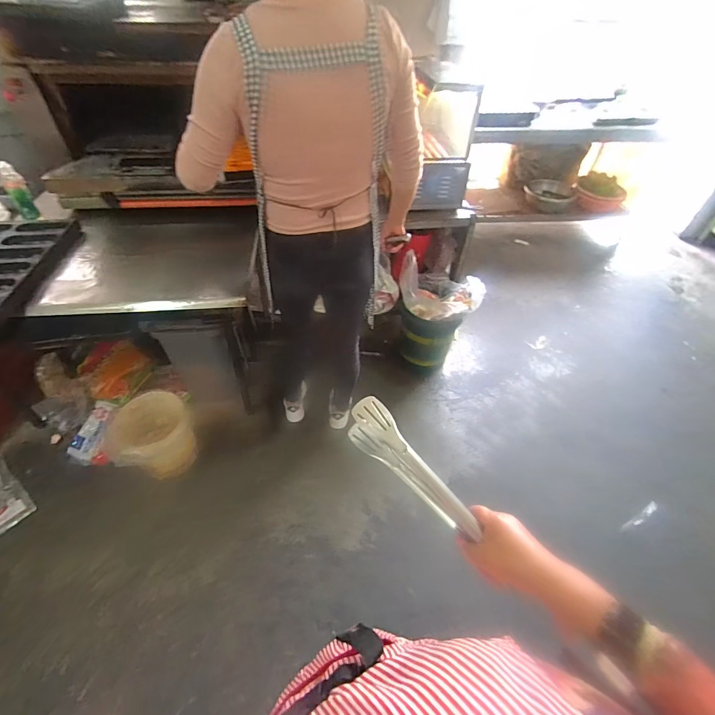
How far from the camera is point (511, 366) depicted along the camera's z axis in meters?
2.085

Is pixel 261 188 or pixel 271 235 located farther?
pixel 271 235

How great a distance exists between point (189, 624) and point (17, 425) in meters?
1.219

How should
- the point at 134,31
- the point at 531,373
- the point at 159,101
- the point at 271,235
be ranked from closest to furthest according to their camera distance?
1. the point at 271,235
2. the point at 134,31
3. the point at 159,101
4. the point at 531,373

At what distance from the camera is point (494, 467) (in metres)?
1.754

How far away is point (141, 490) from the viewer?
143.7cm

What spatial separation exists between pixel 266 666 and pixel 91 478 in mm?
988

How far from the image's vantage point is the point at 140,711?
1011 millimetres

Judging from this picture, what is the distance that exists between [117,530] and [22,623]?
0.338 meters

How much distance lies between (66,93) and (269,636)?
204.5 cm

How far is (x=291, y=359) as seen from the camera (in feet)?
5.296

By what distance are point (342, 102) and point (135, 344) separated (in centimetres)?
143.7

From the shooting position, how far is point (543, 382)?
1942 millimetres

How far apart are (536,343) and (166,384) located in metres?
2.021

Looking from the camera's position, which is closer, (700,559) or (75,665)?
(75,665)

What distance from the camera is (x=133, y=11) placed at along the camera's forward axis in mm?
1729

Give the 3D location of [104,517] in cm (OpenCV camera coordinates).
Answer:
(-96.0, 60.7, 137.4)

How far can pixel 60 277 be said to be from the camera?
48.00 inches

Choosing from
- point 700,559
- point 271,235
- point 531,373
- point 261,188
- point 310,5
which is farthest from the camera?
point 531,373

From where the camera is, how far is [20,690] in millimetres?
1030

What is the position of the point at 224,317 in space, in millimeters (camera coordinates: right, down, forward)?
(-490, -145, 1344)

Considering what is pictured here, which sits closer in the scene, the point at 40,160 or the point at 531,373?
the point at 40,160

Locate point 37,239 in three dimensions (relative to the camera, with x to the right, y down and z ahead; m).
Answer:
(-1.244, -0.458, 1.397)
